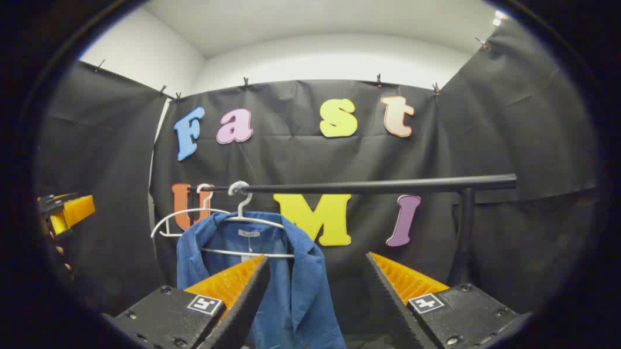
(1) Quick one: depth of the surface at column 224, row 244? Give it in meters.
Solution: Close to 0.407 meters.
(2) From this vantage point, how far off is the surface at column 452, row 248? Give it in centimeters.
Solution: The depth is 74.7 centimeters.
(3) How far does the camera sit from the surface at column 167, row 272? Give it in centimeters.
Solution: Close to 78.6 centimeters.
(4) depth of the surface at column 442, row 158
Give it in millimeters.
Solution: Close to 916 millimeters.
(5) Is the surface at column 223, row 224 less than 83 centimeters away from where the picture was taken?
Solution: yes
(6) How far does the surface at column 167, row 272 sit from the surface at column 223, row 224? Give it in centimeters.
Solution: They're about 93.8 centimeters apart.
